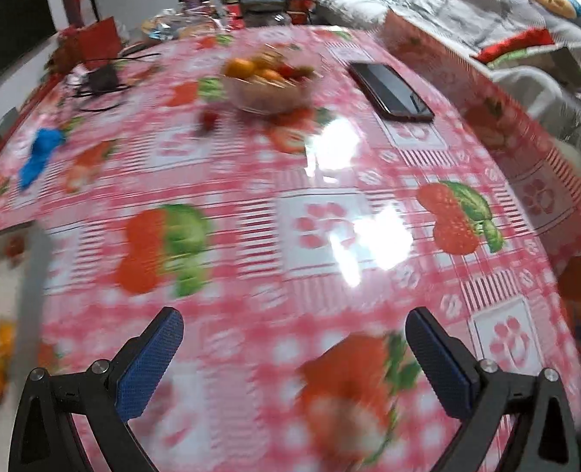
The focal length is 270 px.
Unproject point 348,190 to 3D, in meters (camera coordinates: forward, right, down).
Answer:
(0.208, 0.047, -0.037)

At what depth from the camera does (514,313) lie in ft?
0.484

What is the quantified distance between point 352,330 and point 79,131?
429 mm

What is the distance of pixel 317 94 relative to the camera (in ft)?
0.944

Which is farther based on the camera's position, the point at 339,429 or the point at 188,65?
the point at 188,65

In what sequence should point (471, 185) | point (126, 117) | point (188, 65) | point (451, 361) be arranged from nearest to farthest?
1. point (451, 361)
2. point (471, 185)
3. point (126, 117)
4. point (188, 65)

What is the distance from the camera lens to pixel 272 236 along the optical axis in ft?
0.605

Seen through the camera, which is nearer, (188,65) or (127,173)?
(127,173)

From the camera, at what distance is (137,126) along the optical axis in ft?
0.867

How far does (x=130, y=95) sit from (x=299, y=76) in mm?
270

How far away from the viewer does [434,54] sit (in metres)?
0.323

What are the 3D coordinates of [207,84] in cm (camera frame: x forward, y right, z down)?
(31.0, -11.5, -20.9)

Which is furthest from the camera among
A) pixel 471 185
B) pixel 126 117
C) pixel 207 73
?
pixel 207 73

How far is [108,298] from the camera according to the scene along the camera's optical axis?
0.157 m

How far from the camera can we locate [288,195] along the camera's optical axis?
204 mm

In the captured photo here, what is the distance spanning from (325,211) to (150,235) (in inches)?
5.34

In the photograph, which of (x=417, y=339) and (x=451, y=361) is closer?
(x=451, y=361)

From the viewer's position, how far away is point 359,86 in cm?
30.3

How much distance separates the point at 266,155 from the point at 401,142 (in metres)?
0.139

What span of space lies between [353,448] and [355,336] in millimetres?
71

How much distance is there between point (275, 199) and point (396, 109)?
18.9cm

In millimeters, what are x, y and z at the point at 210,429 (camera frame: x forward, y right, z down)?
(117, -46, 111)

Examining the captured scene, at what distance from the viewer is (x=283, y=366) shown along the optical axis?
0.139 metres
